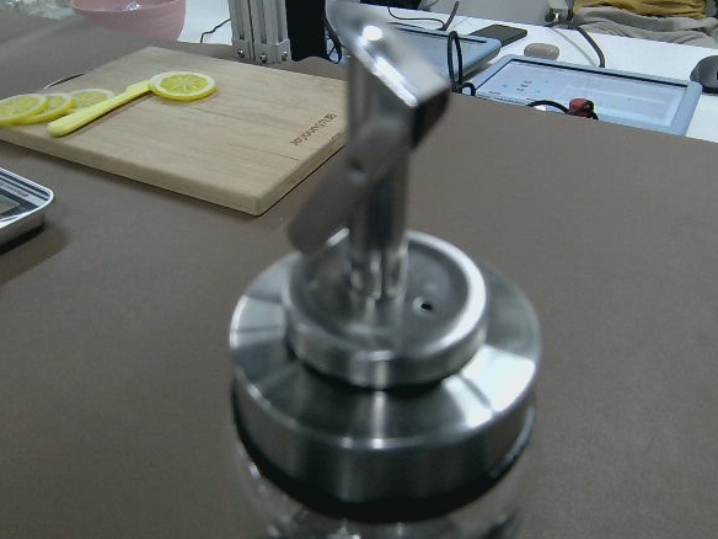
Please compute the straight-line distance between the point at (54,372) and the point at (626,528). Give it in centimeters.

28.5 cm

quick check: the point at (187,81) or the point at (353,134) closer to cam?

The point at (353,134)

Which one is more distant from the lens: the point at (626,528) or the point at (54,372)?

The point at (54,372)

What distance is the point at (247,394) from the camera at (centimeters)?

15.9 cm

Which is more close to camera, the point at (407,529) or the point at (705,97)?

The point at (407,529)

How far from the point at (353,134) is the point at (407,529) (centimeters)?

11.5 cm

